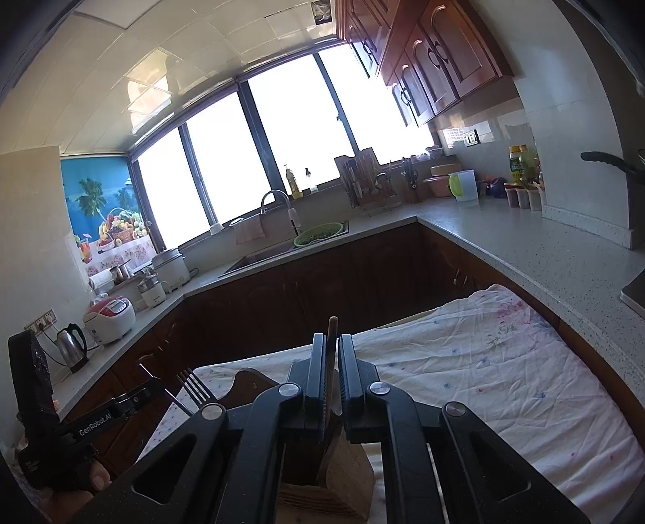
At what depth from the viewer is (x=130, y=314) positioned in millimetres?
1009

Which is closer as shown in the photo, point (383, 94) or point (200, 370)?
point (200, 370)

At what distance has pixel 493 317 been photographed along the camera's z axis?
1.234ft

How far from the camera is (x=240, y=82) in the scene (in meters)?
1.504

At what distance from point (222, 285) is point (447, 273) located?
1.158 meters

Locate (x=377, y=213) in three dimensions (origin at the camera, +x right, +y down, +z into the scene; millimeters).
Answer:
(305, -389, 1486)

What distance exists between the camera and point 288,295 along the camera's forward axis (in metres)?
1.330

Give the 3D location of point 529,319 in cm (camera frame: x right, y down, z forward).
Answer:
(35.5, 7.4, 32.7)

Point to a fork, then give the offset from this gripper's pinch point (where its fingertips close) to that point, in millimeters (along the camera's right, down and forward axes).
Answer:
(194,387), offset (-144, 82, 90)

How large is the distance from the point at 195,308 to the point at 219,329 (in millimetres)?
208

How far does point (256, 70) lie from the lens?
1.457 meters

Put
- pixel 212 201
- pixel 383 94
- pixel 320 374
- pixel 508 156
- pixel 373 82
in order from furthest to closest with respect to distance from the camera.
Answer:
pixel 212 201 → pixel 383 94 → pixel 373 82 → pixel 508 156 → pixel 320 374

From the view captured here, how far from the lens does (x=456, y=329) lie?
0.394 m

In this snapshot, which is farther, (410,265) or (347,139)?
(347,139)

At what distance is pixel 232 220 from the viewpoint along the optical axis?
76.03 inches

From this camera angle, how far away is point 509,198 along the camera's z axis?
0.738 metres

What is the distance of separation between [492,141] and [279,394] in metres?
1.450

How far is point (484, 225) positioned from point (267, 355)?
0.743 m
